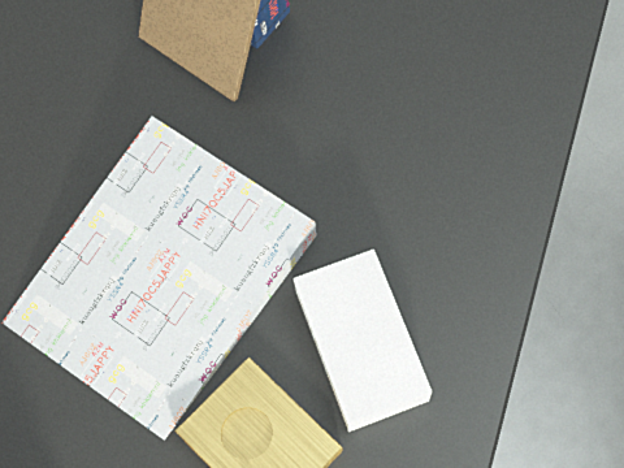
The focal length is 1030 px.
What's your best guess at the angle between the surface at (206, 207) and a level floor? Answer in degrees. roughly 9 deg
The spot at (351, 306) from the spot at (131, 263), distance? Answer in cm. roughly 12 centimetres
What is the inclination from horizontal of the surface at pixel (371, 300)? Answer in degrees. roughly 0 deg
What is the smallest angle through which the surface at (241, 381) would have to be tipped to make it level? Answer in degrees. roughly 0 deg
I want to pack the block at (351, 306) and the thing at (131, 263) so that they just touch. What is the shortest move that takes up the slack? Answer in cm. roughly 1 centimetre
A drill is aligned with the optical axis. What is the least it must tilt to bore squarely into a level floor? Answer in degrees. roughly 20 deg
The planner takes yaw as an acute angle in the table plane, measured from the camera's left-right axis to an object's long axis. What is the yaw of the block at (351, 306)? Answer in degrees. roughly 70 deg
